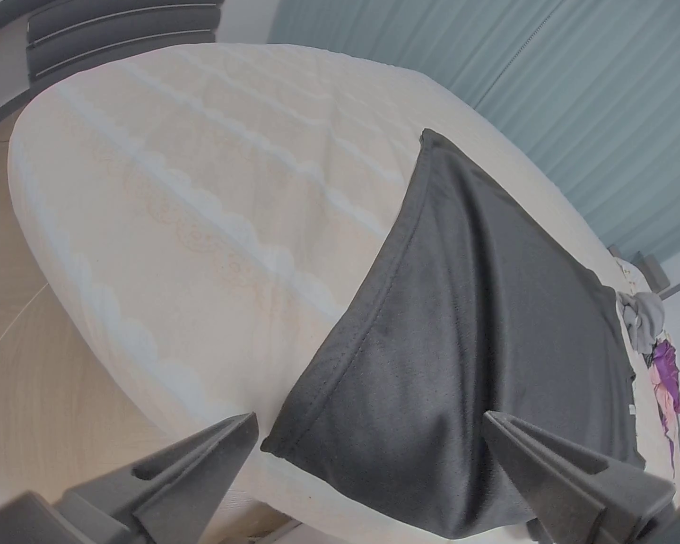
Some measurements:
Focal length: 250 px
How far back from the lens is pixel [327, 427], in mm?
Around 89mm.
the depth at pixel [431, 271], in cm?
Around 15.8cm.
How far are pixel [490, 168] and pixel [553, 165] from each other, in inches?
Around 49.9in.
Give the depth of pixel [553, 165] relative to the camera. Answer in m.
Around 1.082m.
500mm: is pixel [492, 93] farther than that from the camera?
Yes.
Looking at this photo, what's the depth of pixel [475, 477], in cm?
Around 8.8cm.
